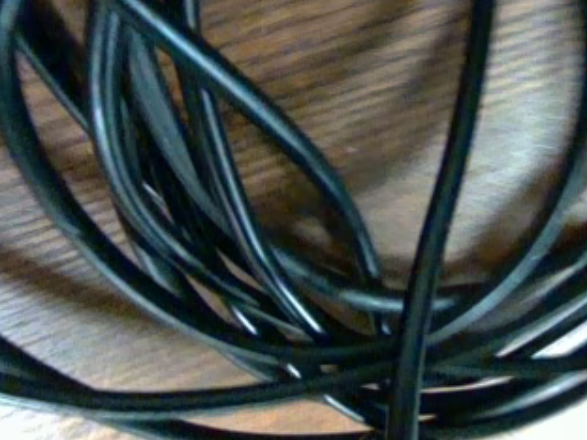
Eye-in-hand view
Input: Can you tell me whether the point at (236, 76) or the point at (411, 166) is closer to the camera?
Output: the point at (236, 76)
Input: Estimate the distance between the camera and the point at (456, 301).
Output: about 9.8 centimeters
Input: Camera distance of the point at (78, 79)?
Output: about 8.2 centimeters
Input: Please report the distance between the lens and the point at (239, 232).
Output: about 8.5 centimeters
